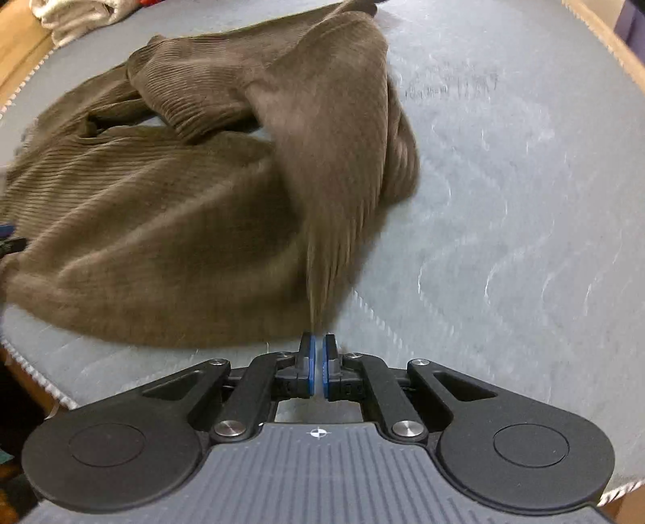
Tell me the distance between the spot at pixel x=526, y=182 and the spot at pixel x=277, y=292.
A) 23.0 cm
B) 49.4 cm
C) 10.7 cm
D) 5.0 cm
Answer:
A)
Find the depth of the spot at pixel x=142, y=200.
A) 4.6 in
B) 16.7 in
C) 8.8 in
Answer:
C)
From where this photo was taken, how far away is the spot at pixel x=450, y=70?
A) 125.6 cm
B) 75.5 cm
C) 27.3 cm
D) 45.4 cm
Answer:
C)
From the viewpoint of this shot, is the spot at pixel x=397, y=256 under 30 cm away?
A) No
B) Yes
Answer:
B)
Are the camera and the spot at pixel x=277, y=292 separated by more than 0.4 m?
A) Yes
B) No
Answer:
B)
